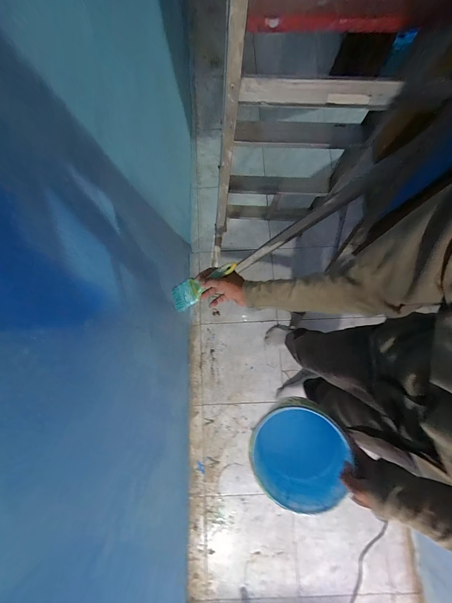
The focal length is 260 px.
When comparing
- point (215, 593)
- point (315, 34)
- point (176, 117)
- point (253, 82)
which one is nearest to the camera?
point (253, 82)

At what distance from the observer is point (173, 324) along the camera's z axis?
4.287ft

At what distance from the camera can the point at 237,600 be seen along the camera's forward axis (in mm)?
1107

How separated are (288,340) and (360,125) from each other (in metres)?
0.75

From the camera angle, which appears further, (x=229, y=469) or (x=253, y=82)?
(x=229, y=469)

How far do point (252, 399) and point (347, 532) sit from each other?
708 millimetres

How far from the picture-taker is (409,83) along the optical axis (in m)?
0.35

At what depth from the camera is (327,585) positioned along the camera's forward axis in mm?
1127

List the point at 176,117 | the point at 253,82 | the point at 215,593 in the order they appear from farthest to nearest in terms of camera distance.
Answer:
1. the point at 176,117
2. the point at 215,593
3. the point at 253,82

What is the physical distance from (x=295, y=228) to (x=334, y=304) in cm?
27.7

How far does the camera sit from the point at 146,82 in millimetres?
1179

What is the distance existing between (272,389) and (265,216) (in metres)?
0.84

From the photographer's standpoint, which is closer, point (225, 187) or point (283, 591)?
point (225, 187)

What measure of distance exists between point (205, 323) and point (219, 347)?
14.6 centimetres

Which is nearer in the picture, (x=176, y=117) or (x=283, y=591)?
(x=283, y=591)

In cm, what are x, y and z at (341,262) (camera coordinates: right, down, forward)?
(31.7, -10.8, 71.0)

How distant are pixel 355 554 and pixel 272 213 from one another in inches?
62.52

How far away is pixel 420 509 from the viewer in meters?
0.35

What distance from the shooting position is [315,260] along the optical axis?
1.43m

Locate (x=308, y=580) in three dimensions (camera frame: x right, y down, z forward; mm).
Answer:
(358, 1213, 1120)

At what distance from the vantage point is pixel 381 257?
34.5 cm

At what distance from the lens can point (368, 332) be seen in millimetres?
561

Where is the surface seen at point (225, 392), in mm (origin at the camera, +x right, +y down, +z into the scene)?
(-3, 452, 1280)
